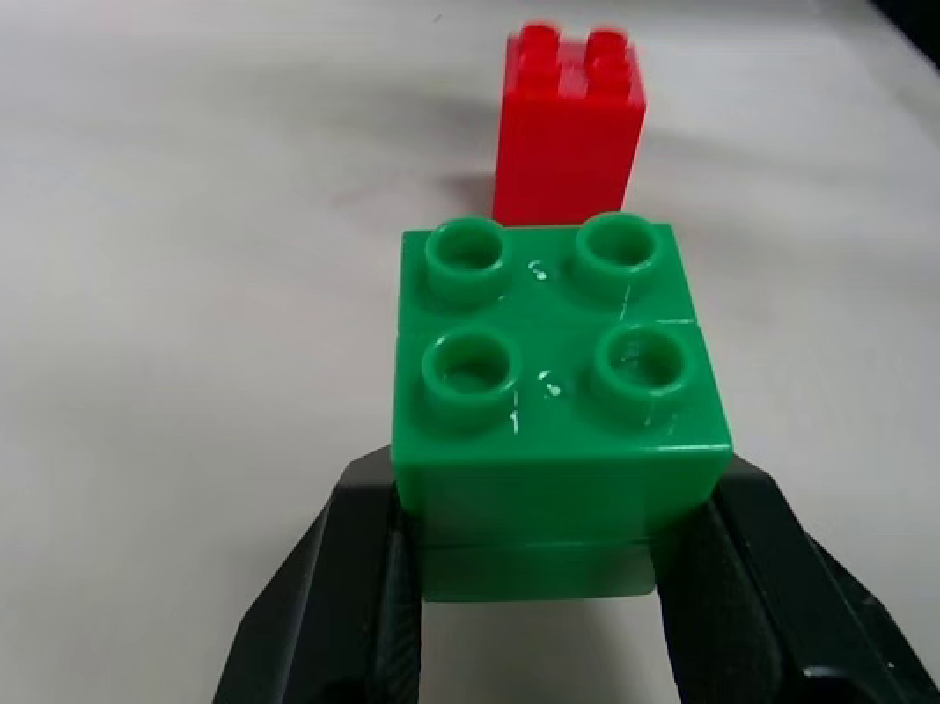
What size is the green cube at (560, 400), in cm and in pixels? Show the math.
Actual size ≈ 4.7 cm
Opposite edges: (554, 228), (567, 595)
Size in the image = √((567 − 554)² + (595 − 228)²) = 367 px
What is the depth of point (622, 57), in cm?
14.9
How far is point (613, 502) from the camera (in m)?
0.075
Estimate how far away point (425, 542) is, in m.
0.081
